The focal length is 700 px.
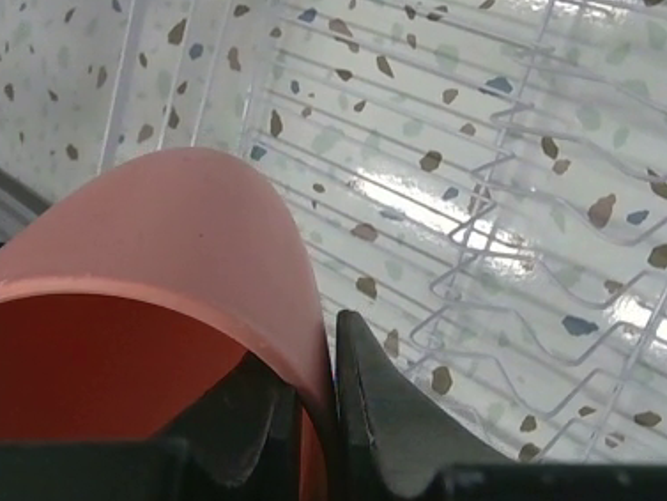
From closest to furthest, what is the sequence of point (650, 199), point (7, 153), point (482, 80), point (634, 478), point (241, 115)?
1. point (634, 478)
2. point (650, 199)
3. point (482, 80)
4. point (241, 115)
5. point (7, 153)

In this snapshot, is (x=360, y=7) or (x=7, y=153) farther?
(x=7, y=153)

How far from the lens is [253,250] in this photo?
12.9 cm

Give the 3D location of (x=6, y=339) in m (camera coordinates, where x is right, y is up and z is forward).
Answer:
(-0.066, -0.018, 0.140)

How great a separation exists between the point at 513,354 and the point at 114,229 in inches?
13.63

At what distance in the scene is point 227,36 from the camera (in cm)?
52.0

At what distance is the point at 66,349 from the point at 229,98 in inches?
15.58

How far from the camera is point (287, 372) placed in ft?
0.329

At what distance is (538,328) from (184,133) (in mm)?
313

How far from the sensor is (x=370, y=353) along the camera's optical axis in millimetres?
112

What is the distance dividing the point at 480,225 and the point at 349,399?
0.344 metres

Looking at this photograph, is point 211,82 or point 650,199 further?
point 211,82

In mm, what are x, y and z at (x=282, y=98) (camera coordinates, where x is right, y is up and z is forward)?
(-37, 109, 498)

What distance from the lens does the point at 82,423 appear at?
154mm

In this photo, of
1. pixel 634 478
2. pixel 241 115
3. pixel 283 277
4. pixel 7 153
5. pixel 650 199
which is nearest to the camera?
pixel 634 478

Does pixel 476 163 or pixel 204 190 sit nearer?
pixel 204 190

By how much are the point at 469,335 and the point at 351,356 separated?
341 millimetres

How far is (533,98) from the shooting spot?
15.69 inches

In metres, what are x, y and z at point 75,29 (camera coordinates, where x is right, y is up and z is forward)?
(-0.233, 0.200, 0.619)

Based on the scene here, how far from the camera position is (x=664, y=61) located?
359 mm

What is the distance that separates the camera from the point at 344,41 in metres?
0.464

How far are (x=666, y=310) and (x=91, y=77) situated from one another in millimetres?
498

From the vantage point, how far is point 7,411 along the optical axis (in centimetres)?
13.9
